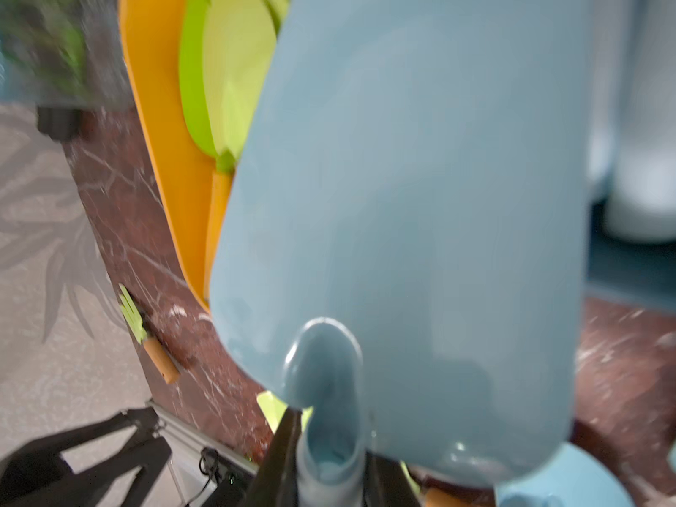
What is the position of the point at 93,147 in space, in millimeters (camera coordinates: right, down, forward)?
(-370, -149, 416)

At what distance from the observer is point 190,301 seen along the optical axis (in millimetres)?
403

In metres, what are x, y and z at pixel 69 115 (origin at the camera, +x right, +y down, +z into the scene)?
(-0.390, -0.187, 0.400)

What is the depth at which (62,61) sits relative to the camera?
0.261 metres

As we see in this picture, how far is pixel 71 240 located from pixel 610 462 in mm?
784

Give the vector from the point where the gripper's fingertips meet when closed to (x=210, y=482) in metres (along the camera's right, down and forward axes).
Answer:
(-0.227, 0.332, 0.405)

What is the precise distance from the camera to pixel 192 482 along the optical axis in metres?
0.636

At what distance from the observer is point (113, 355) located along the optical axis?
0.593 meters

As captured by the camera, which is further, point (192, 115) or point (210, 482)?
point (210, 482)

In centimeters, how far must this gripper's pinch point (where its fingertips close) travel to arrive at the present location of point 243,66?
19.0

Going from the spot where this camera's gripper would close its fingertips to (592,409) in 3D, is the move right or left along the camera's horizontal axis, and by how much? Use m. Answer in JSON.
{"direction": "right", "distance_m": 0.161}

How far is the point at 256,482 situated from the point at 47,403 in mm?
720

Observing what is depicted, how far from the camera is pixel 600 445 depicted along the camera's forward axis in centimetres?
18.6

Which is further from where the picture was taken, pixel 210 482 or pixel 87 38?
pixel 210 482

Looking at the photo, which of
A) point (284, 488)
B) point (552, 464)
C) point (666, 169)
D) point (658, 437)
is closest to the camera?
point (284, 488)

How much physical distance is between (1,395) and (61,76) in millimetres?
525

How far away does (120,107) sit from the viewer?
0.347 m

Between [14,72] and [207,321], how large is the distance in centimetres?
30.3

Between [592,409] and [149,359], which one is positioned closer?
[592,409]

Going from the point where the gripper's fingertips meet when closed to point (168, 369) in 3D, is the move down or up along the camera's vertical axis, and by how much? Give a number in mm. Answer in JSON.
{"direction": "down", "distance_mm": 131}

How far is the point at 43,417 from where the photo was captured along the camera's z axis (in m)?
0.503

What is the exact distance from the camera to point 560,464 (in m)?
0.190

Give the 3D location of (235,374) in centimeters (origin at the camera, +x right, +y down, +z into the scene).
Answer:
(-14.7, 15.9, 39.8)

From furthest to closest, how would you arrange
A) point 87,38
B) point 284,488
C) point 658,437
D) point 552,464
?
point 87,38
point 552,464
point 658,437
point 284,488

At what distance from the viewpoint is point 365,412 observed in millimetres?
85

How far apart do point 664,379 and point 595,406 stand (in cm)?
3.6

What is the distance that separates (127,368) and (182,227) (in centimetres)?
55.6
